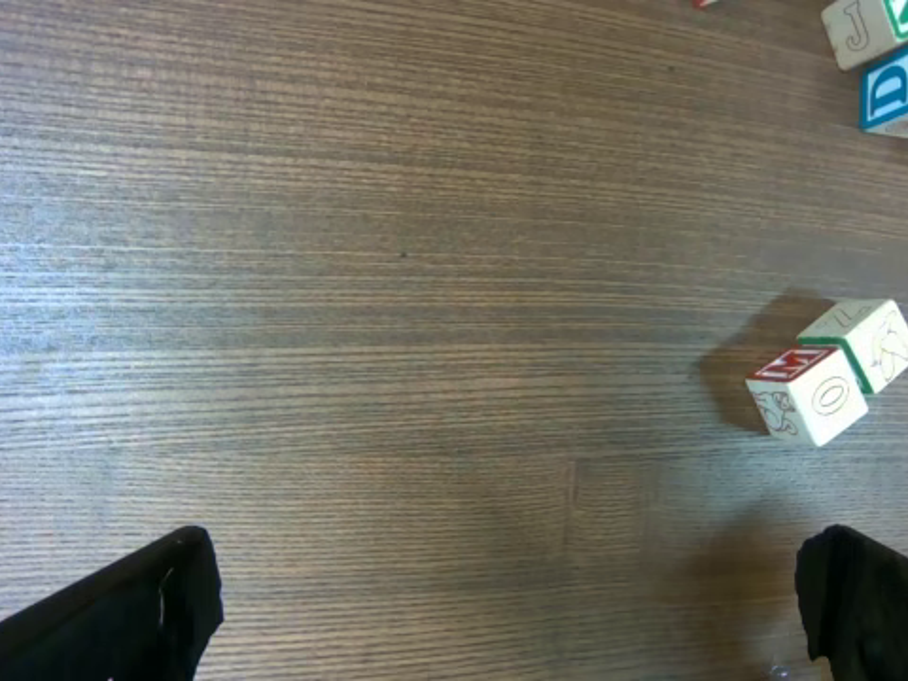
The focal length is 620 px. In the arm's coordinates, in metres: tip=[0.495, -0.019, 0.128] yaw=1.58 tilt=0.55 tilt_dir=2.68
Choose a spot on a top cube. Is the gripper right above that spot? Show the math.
Top cube: pixel (852, 29)
Going straight down, the gripper lands at: (415, 443)
Offset right in the image: about 0.190 m
Offset up in the image: about 0.179 m
Image right, in the arm's axes = (cos(yaw), sin(yaw)) = (cos(1.58), sin(1.58)) = (-0.009, 1.000)
Image up, in the arm's axes = (-sin(yaw), cos(yaw)) = (-1.000, -0.009)
Move = offset right * image right + offset up * image up = 0.190 * (-0.009, 1.000) + 0.179 * (-1.000, -0.009) = (-0.181, 0.188) m
Goal = tip + move = (0.495, -0.019) + (-0.181, 0.188) = (0.314, 0.169) m
Distance to move = sqrt((-0.181)^2 + 0.188^2) = 0.261 m
Lined up (within 0.02 m)? 0.261 >= 0.02, so no
